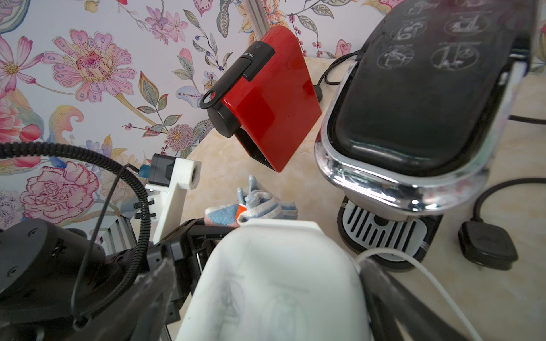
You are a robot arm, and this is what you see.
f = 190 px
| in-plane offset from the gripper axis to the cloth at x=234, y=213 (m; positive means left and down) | (+0.036, +0.046) |
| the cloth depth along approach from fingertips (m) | 0.095 |
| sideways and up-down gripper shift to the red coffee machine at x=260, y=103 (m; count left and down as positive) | (+0.014, -0.027) |
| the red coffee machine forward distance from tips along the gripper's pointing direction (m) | 0.278 |
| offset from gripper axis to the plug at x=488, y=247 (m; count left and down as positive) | (-0.243, +0.084) |
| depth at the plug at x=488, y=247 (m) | 0.210 |
